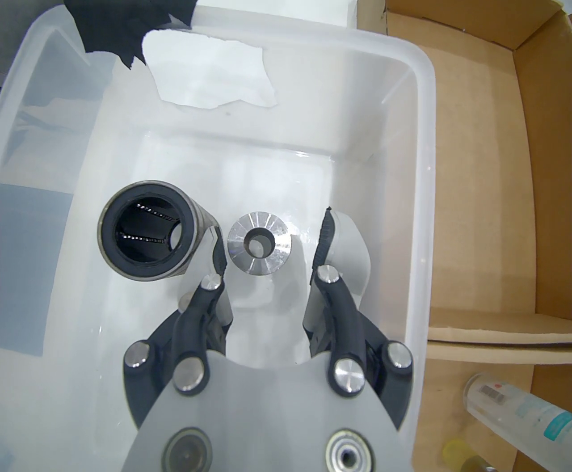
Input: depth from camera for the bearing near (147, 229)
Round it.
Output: Around 13 cm.
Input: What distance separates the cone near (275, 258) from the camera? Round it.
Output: Around 13 cm.
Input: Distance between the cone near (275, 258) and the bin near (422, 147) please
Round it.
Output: Around 9 cm.
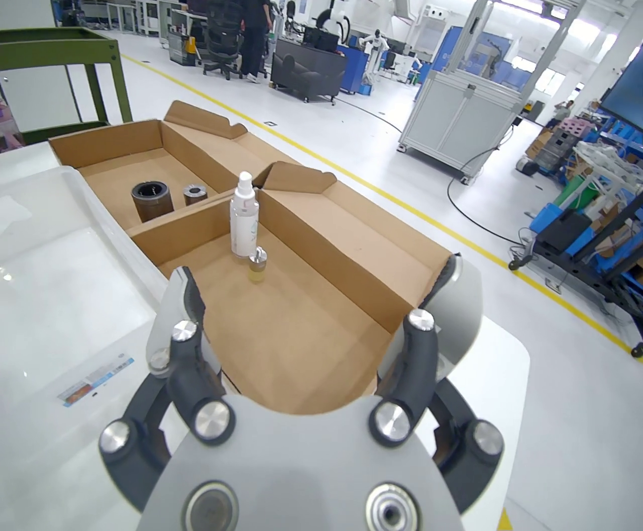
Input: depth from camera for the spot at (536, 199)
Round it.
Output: Around 294 cm.
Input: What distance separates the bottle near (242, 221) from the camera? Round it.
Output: Around 34 cm.
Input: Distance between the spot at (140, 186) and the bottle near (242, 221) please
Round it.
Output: Around 17 cm.
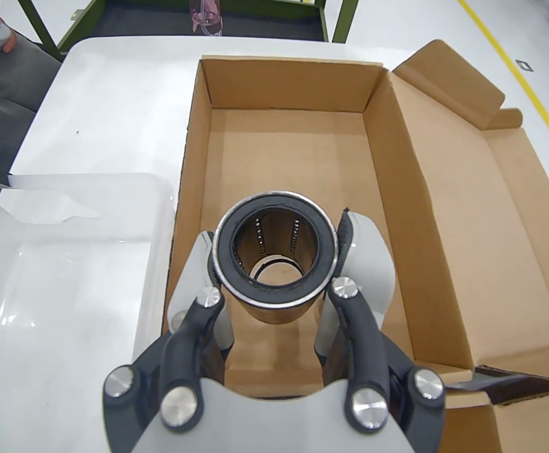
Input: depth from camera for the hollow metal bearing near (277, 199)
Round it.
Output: Around 12 cm.
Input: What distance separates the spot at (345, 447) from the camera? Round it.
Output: Around 5 cm.
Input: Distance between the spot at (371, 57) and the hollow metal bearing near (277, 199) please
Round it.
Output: Around 42 cm.
